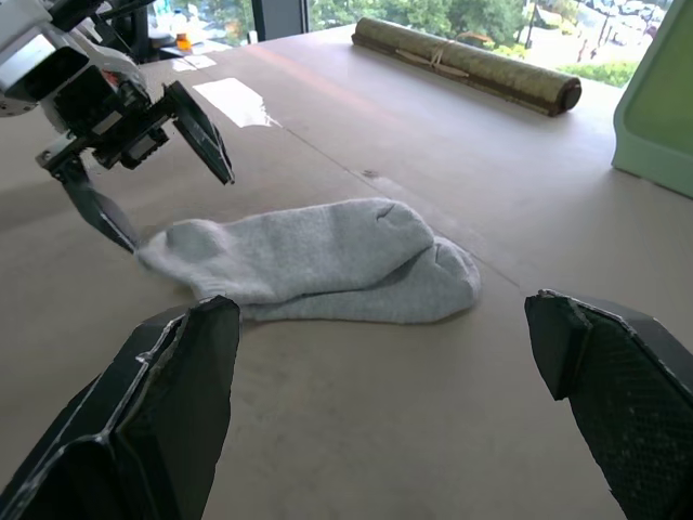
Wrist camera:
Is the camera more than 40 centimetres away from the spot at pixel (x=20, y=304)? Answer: no
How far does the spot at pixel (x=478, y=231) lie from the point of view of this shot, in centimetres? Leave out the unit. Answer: 29.0
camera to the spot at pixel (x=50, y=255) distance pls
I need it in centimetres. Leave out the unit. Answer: 28.0
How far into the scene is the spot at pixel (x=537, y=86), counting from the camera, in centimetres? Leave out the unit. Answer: 43.1
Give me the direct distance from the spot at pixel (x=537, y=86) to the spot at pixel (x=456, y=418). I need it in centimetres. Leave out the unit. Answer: 38.0
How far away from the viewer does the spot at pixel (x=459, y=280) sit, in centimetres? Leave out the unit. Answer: 24.4
